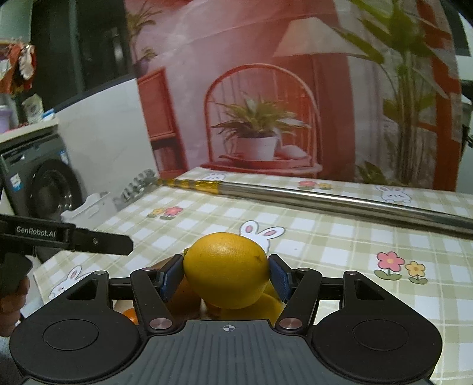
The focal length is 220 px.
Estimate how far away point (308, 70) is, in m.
0.530
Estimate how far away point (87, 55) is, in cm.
129.3
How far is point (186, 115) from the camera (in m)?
0.806
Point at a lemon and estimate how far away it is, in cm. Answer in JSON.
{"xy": [225, 266], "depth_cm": 12.1}
